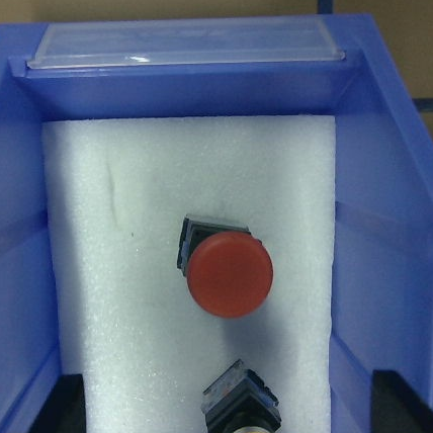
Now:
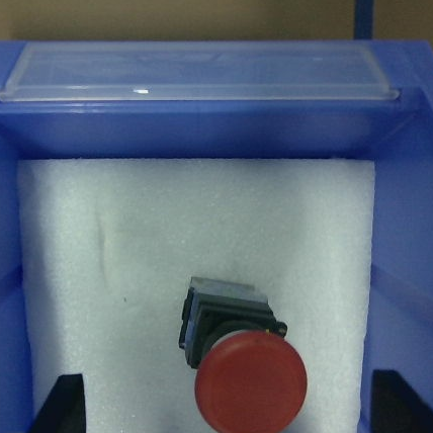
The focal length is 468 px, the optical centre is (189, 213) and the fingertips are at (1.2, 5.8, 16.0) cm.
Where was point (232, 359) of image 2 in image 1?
[214, 251]
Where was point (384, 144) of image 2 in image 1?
[341, 100]
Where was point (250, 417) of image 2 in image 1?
[228, 295]
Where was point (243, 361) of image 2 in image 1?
[222, 252]
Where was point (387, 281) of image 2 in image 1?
[348, 211]
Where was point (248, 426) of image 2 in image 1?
[227, 302]
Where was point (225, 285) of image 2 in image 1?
[213, 219]
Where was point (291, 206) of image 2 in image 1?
[267, 154]
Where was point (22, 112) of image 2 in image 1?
[48, 77]
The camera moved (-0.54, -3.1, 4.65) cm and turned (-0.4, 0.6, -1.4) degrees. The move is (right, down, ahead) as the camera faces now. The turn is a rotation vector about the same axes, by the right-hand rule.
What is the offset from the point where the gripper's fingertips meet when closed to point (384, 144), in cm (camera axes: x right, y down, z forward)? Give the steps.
Same point in image 1: (341, 100)
Lens distortion: small
Corrected for the turn = (341, 100) rotated by (0.4, -0.6, 1.4) degrees = (339, 101)
Disparity in x = 339 - 384 = -45 px
Pixels from centre = 339 - 189 = 150 px
Depth = (focal length * move right - pixels from centre * move ahead) / disparity = (468 * (-0.54) - 150 * 4.65) / (-45) = (-252.72 - 697.5) / (-45) = -950.22 / (-45) = 21.1 cm
Right of the camera = (x - centre x) * depth / focal length = (384 - 189) * 21.1 / 468 = 8.8 cm
Down from the camera = (y - centre y) * depth / focal length = (144 - 213) * 21.1 / 468 = -3.1 cm
Offset = (right, down, depth) - fingertips = (8.8, -3.1, 21.1) - (1.2, 5.8, 16.0) = (7.6, -8.9, 5.1) cm
Would closing now pinch that exact spot? no
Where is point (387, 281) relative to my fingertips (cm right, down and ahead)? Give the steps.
Same point in image 1: (348, 211)
Lens distortion: small
Corrected for the turn = (348, 211) rotated by (0.4, -0.6, 1.4) degrees = (343, 212)
Disparity in y = 212 - 281 = -69 px
Pixels from centre = 212 - 213 = -1 px
Depth = (focal length * move down - pixels from centre * move ahead) / disparity = (468 * (-3.1) - (-1) * 4.65) / (-69) = (-1450.8 - (-4.65)) / (-69) = -1446.15 / (-69) = 21.0 cm
Right of the camera = (x - centre x) * depth / focal length = (387 - 189) * 21.0 / 468 = 8.9 cm
Down from the camera = (y - centre y) * depth / focal length = (281 - 213) * 21.0 / 468 = 3.1 cm
Offset = (right, down, depth) - fingertips = (8.9, 3.1, 21.0) - (1.2, 5.8, 16.0) = (7.7, -2.7, 5.0) cm
Would closing now pinch that exact spot? no
